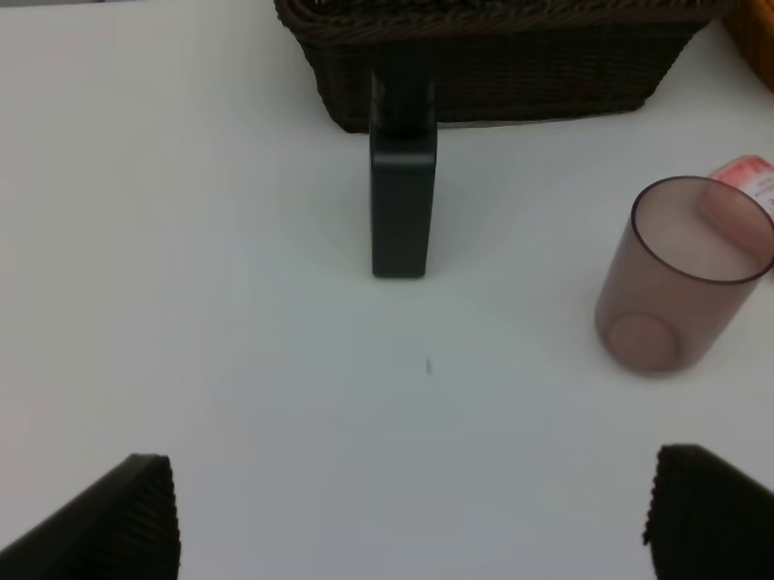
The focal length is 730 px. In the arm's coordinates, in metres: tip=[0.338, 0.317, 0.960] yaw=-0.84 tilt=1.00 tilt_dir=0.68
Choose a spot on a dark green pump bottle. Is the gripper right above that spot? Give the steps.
Dark green pump bottle: pixel (403, 199)
Where the gripper would land: below the picture
Error right in the picture ≈ 0.015 m
Error up in the picture ≈ 0.213 m
Picture right, in the arm's axes = (cos(yaw), sin(yaw)) = (cos(-0.84), sin(-0.84)) = (0.667, -0.745)
Picture up, in the arm's axes = (-sin(yaw), cos(yaw)) = (0.745, 0.667)
Move = error right · picture right + error up · picture up = 0.015 · (0.667, -0.745) + 0.213 · (0.745, 0.667) = (0.169, 0.131) m
Target = tip + move = (0.338, 0.317) + (0.169, 0.131) = (0.507, 0.448) m
Distance to move = √(0.169² + 0.131²) = 0.214 m
Lined up (within 0.02 m)? 0.214 ≥ 0.02, so no
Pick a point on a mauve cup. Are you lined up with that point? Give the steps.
Mauve cup: pixel (677, 285)
Where the gripper would land: below the picture
Error right in the picture ≈ 0.141 m
Error up in the picture ≈ 0.151 m
Picture right, in the arm's axes = (cos(yaw), sin(yaw)) = (cos(-0.84), sin(-0.84)) = (0.667, -0.745)
Picture up, in the arm's axes = (-sin(yaw), cos(yaw)) = (0.745, 0.667)
Move = error right · picture right + error up · picture up = 0.141 · (0.667, -0.745) + 0.151 · (0.745, 0.667) = (0.207, -0.004) m
Target = tip + move = (0.338, 0.317) + (0.207, -0.004) = (0.545, 0.313) m
Distance to move = √(0.207² + (-0.004)²) = 0.207 m
Lined up (within 0.02 m)? 0.207 ≥ 0.02, so no
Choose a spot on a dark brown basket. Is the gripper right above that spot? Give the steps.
Dark brown basket: pixel (508, 61)
Where the gripper would land: below the picture
Error right in the picture ≈ 0.088 m
Error up in the picture ≈ 0.350 m
Picture right, in the arm's axes = (cos(yaw), sin(yaw)) = (cos(-0.84), sin(-0.84)) = (0.667, -0.745)
Picture up, in the arm's axes = (-sin(yaw), cos(yaw)) = (0.745, 0.667)
Move = error right · picture right + error up · picture up = 0.088 · (0.667, -0.745) + 0.350 · (0.745, 0.667) = (0.319, 0.168) m
Target = tip + move = (0.338, 0.317) + (0.319, 0.168) = (0.657, 0.485) m
Distance to move = √(0.319² + 0.168²) = 0.361 m
Lined up (within 0.02 m)? 0.361 ≥ 0.02, so no
